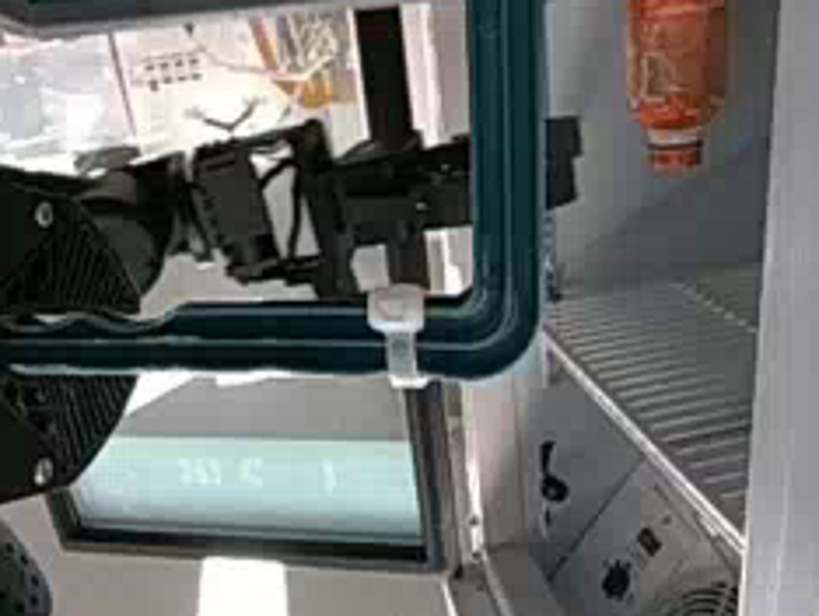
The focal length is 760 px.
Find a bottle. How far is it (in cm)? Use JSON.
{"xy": [677, 12], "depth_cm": 49.0}
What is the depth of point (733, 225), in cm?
75.4
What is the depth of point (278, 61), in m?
0.754
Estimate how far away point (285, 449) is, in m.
0.899
